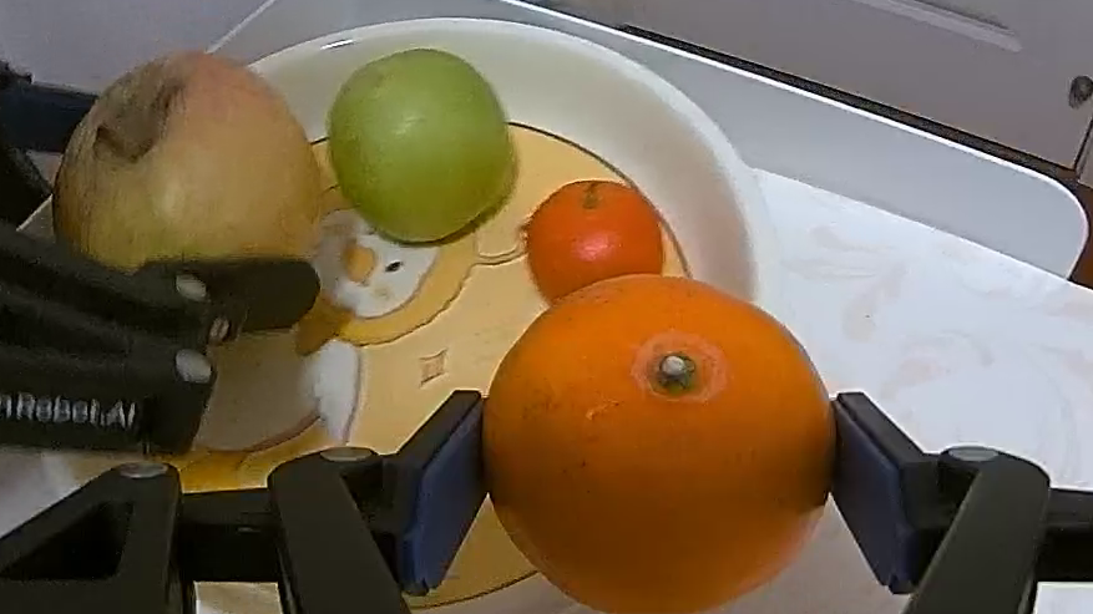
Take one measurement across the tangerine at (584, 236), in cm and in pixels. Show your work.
Physical span ≈ 3.6 cm
Edge pixels: (526, 252), (659, 217)
Span in pixels = √((659 − 526)² + (252 − 217)²) = 138 px
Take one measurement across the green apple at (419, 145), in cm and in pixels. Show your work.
Physical span ≈ 5.4 cm
Edge pixels: (391, 52), (448, 241)
Span in pixels = √((448 − 391)² + (241 − 52)²) = 197 px
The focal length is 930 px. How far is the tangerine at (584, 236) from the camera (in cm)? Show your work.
Distance = focal length × physical span / span in pixels = 930 × 3.6 / 138 = 24.3 cm
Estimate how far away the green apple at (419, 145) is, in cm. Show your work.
Distance = focal length × physical span / span in pixels = 930 × 5.4 / 197 = 25.5 cm
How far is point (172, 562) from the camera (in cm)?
7.2
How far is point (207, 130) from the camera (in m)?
0.194
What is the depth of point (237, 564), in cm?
8.4
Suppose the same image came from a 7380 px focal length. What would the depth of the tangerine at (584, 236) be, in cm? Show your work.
Distance = focal length × physical span / span in pixels = 7380 × 3.6 / 138 = 192.5 cm
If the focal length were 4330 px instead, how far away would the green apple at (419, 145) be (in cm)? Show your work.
Distance = focal length × physical span / span in pixels = 4330 × 5.4 / 197 = 118.7 cm
